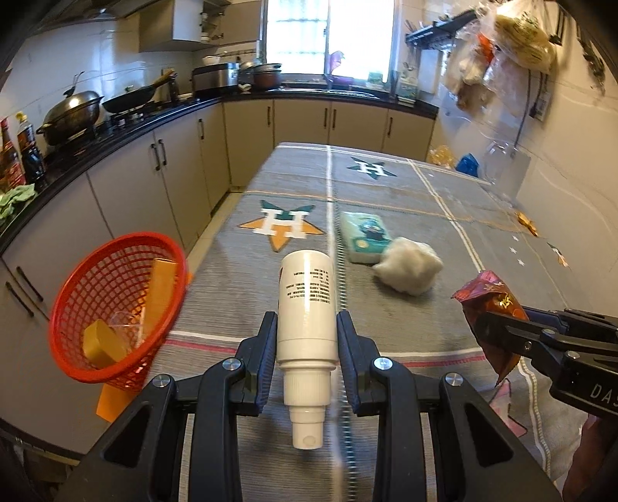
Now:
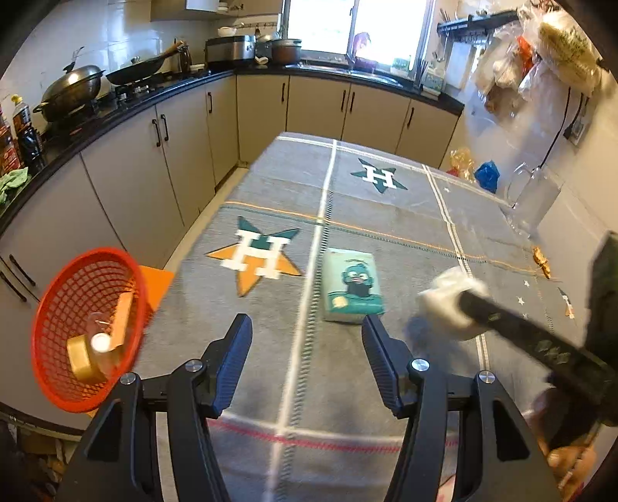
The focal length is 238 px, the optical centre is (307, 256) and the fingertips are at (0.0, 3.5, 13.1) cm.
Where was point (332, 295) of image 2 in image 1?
[355, 239]
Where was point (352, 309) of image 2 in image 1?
[373, 248]
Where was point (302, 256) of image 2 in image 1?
[321, 222]
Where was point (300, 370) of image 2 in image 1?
[339, 300]
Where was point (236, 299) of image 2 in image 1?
[271, 254]
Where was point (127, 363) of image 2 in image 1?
[169, 315]
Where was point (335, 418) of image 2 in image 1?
[378, 338]
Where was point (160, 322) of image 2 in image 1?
[201, 278]
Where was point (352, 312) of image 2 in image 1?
[373, 251]
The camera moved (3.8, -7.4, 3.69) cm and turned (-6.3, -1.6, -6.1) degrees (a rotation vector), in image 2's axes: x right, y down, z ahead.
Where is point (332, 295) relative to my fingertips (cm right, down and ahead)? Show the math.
Same point in image 1: (355, 239)
Lens distortion: small
With the camera's turn undone = (355, 239) rotated by (6.3, 1.6, 6.1) degrees = (366, 218)
Shift in y = 218 - 295 = -77 px
Pixels from centre = 218 - 256 = -38 px
Depth = (focal length × move down - pixels from centre × move ahead) / shift = (238 × (-7.4) - (-38) × 3.69) / (-77) = (-1761.2 - (-140.22)) / (-77) = -1620.98 / (-77) = 21.1 cm
Right of the camera = (x - centre x) × depth / focal length = (332 - 307) × 21.1 / 238 = 2.2 cm
Down from the camera = (y - centre y) × depth / focal length = (295 - 256) × 21.1 / 238 = 3.5 cm
Offset = (right, down, depth) - fingertips = (2.2, 3.5, 21.1) - (0.0, 3.5, 13.1) = (2.2, 0.0, 8.0) cm
If I closed now, would that point be between the fingertips? no
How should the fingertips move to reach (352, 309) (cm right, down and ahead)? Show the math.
Same point in image 1: (373, 248)
Lens distortion: small
With the camera's turn undone = (373, 248) rotated by (6.3, 1.6, 6.1) degrees = (383, 229)
Shift in y = 229 - 309 = -80 px
Pixels from centre = 229 - 256 = -27 px
Depth = (focal length × move down - pixels from centre × move ahead) / shift = (238 × (-7.4) - (-27) × 3.69) / (-80) = (-1761.2 - (-99.63)) / (-80) = -1661.57 / (-80) = 20.8 cm
Right of the camera = (x - centre x) × depth / focal length = (352 - 307) × 20.8 / 238 = 3.9 cm
Down from the camera = (y - centre y) × depth / focal length = (309 - 256) × 20.8 / 238 = 4.6 cm
Offset = (right, down, depth) - fingertips = (3.9, 4.6, 20.8) - (0.0, 3.5, 13.1) = (3.9, 1.1, 7.7) cm
If I closed now, would that point be between the fingertips? no
